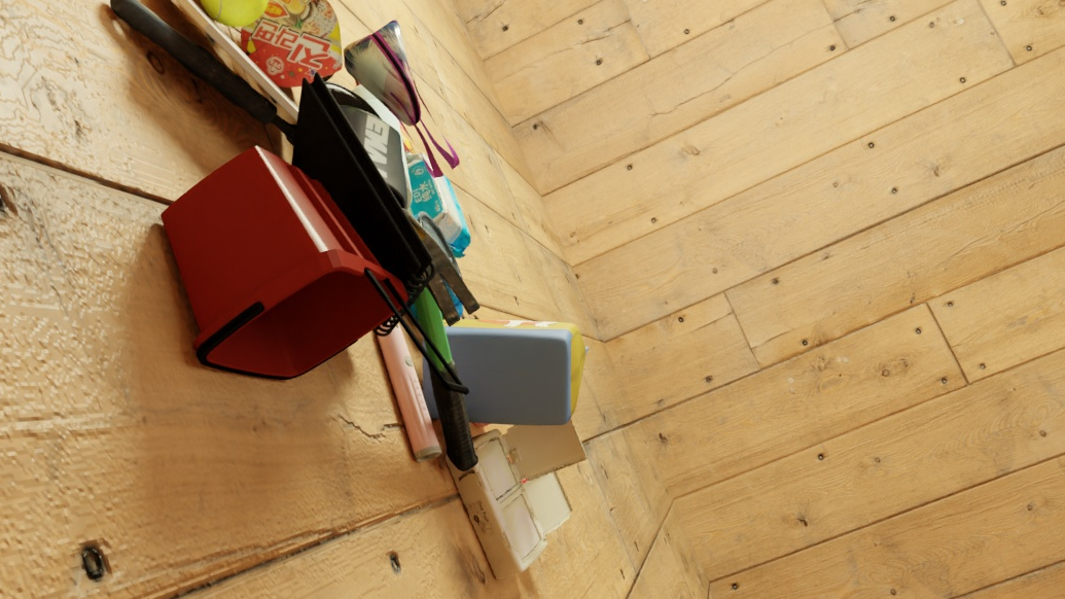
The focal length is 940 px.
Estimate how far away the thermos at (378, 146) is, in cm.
113.4
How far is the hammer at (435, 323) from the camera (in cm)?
84.8
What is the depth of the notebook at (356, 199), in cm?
77.2
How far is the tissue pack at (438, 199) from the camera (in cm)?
128.4
